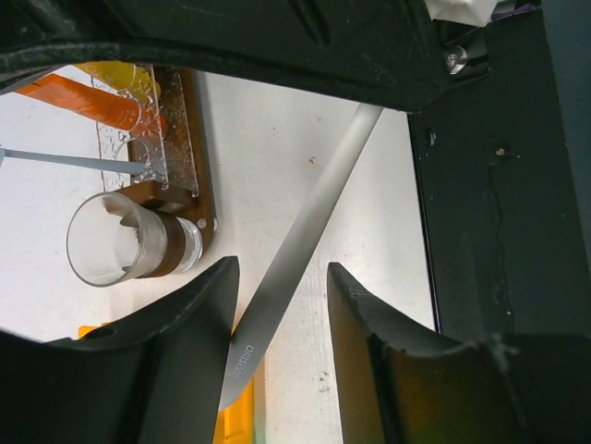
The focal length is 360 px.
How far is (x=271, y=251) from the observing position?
41.2cm

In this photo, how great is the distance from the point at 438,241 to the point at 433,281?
0.04 m

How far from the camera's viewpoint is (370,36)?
8.2 centimetres

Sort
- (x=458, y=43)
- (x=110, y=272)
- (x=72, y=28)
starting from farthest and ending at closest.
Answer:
(x=458, y=43), (x=110, y=272), (x=72, y=28)

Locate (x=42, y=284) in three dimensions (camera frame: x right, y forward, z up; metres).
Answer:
(-0.353, 0.503, -0.082)

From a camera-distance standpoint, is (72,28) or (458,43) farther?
(458,43)

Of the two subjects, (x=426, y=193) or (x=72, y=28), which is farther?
(x=426, y=193)

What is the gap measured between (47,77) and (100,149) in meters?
0.11

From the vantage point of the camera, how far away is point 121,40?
67 millimetres

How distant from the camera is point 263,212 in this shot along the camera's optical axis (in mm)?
418

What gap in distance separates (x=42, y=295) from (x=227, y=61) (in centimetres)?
56.0

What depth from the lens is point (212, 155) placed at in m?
0.44

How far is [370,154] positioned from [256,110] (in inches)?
5.77

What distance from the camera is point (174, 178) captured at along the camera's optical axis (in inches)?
15.42

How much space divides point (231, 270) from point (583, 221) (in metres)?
0.34

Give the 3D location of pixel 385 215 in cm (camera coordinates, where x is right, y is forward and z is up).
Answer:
(9.6, 38.0, 1.1)

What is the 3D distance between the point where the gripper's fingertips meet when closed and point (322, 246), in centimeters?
24.9

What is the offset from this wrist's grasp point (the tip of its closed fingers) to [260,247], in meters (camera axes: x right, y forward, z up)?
(-0.032, 0.267, -0.007)

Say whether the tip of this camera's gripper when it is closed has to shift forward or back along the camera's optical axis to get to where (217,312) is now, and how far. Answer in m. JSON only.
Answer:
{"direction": "back", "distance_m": 0.030}

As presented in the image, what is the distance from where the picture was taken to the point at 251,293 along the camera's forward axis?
0.41 m

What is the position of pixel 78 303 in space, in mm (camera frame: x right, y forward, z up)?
(-290, 483, -104)

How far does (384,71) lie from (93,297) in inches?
19.74

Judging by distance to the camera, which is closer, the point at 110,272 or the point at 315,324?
the point at 110,272

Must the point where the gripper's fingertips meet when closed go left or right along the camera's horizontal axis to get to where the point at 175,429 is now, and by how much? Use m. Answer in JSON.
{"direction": "left", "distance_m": 0.022}

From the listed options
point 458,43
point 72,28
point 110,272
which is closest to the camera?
point 72,28

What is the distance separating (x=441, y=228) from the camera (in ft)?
1.19

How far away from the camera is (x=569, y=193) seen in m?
0.33
